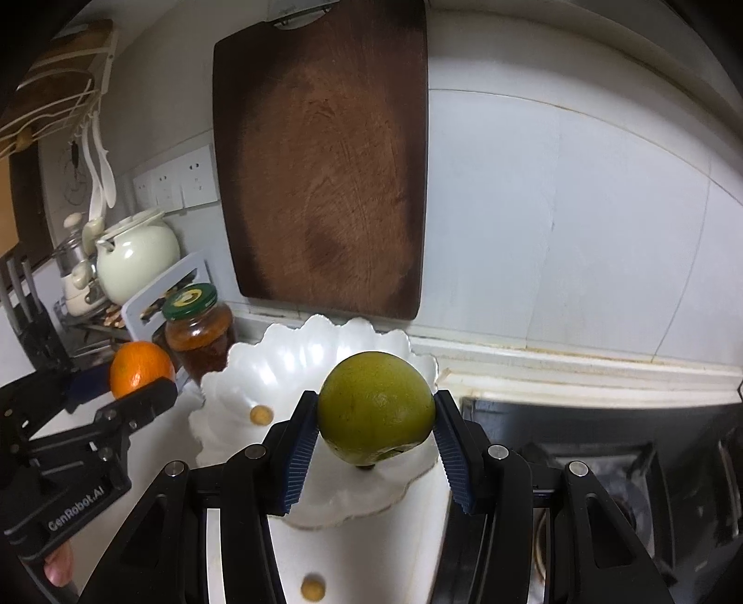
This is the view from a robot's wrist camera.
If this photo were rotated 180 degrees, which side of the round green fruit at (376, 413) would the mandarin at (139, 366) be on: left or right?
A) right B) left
A)
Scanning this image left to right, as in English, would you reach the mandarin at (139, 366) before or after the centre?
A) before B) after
A)
